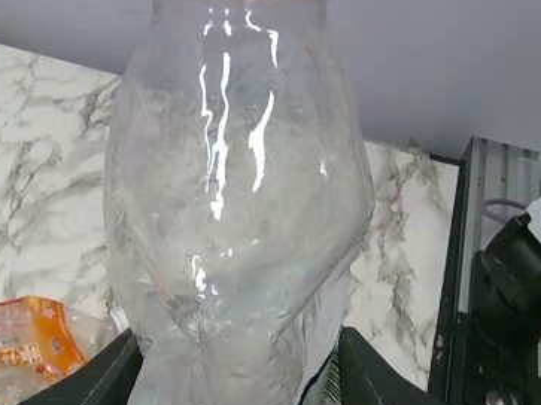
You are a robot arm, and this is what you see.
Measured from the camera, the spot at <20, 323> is 49.3 centimetres away.
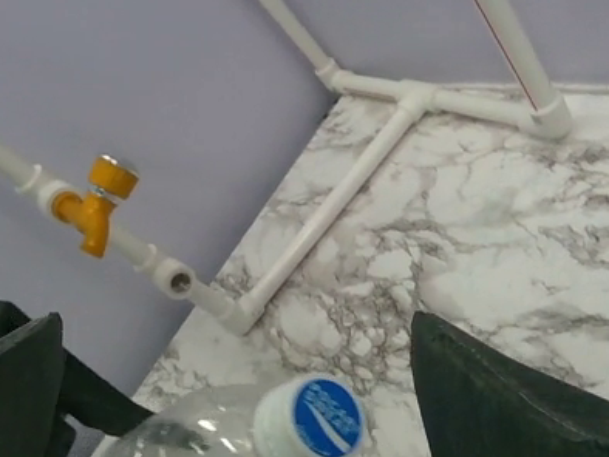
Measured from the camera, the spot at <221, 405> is 23.2 centimetres away.
